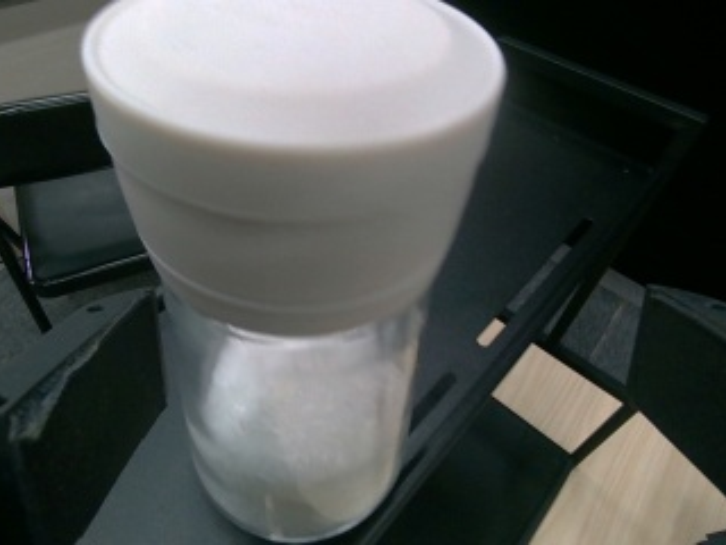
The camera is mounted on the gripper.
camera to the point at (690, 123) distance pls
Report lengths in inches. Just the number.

11.5

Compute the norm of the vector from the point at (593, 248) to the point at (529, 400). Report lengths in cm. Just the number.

31.3

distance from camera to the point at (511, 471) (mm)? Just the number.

463

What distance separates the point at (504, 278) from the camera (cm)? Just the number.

23.7

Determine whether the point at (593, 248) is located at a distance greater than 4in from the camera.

yes

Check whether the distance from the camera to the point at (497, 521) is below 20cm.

no

